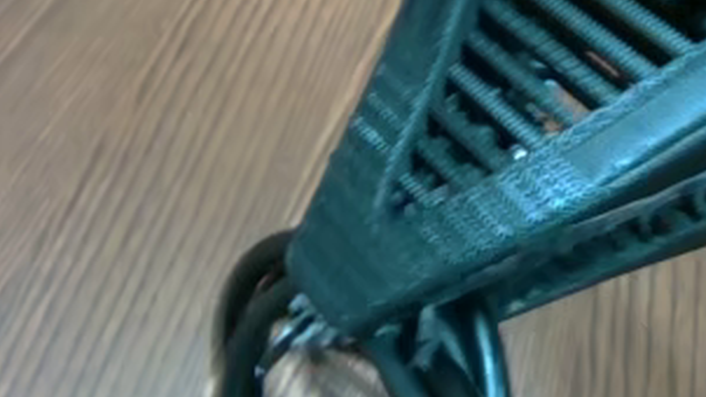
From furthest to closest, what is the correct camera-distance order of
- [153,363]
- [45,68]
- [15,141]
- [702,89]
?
[45,68]
[15,141]
[153,363]
[702,89]

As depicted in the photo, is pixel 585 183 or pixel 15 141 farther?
pixel 15 141

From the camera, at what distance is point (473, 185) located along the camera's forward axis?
0.09 metres

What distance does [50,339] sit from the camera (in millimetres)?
391

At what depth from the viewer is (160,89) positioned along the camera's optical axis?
0.48m

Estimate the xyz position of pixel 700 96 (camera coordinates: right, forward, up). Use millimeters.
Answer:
(36, 74, 11)

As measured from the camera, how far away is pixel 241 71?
476mm

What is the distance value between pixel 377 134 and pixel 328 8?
416mm

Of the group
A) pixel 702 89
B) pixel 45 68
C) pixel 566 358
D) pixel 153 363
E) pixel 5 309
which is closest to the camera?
pixel 702 89

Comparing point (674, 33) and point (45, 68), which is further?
point (45, 68)

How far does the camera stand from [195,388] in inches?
14.32

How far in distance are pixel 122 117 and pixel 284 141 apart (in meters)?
0.10

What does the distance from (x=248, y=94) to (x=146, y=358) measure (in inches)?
6.50

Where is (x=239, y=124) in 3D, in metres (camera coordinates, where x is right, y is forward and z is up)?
(-0.061, 0.452, 0.041)

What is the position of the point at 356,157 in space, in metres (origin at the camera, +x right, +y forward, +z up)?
(0.001, 0.098, 0.005)

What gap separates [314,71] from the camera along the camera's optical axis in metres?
0.47

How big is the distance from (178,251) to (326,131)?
4.00 inches

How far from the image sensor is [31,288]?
409 millimetres

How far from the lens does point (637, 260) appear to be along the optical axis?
0.10 metres

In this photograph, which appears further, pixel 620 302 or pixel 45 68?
pixel 45 68

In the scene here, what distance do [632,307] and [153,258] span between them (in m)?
0.24

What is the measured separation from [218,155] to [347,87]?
3.25 inches

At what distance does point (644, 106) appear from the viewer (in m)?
0.08
